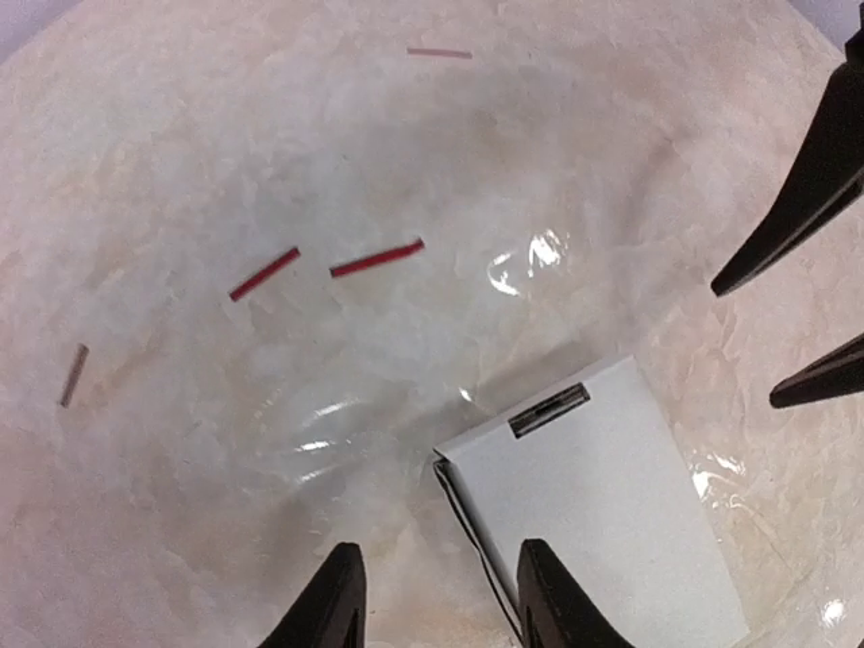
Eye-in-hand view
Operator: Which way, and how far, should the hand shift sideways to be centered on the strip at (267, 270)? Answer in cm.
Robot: 7.1 centimetres left
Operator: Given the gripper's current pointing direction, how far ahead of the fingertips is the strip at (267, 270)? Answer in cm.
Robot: around 12.2 centimetres
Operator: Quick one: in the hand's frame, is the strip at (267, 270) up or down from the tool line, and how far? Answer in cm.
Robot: 2.2 centimetres up
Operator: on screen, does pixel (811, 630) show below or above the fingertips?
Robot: below
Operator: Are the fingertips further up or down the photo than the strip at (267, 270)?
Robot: down
